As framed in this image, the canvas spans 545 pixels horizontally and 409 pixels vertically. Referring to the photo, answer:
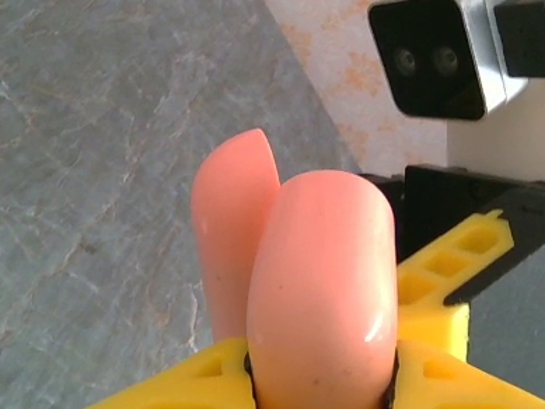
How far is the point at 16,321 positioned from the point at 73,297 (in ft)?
0.110

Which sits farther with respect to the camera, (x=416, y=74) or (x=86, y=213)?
(x=86, y=213)

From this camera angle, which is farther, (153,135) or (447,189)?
(153,135)

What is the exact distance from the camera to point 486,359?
0.117 metres

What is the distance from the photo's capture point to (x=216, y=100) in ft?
1.552

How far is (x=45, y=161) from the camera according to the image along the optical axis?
0.331 m

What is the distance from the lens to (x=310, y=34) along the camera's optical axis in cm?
65.5

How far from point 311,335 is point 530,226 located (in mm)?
88

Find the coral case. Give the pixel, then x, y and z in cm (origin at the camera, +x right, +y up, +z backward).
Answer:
(310, 308), at (0.5, -1.3, -6.8)

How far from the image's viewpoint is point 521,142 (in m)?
0.170

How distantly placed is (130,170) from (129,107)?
4.9 cm

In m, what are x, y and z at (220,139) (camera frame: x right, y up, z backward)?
(-0.042, 0.055, -0.461)

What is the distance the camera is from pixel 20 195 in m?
0.313

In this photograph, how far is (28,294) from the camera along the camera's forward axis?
299 millimetres

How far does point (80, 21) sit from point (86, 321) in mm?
205

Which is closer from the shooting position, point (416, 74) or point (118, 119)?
point (416, 74)

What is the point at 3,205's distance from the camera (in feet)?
0.998

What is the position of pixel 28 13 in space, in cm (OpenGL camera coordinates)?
(-15.4, 12.2, -35.4)
